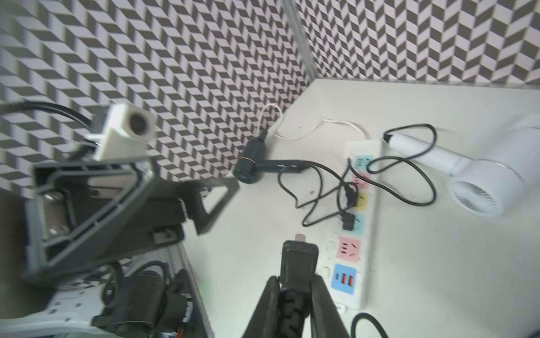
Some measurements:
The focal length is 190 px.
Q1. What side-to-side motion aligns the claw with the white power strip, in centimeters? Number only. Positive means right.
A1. +10.0

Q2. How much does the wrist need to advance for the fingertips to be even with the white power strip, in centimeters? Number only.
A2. 15.7

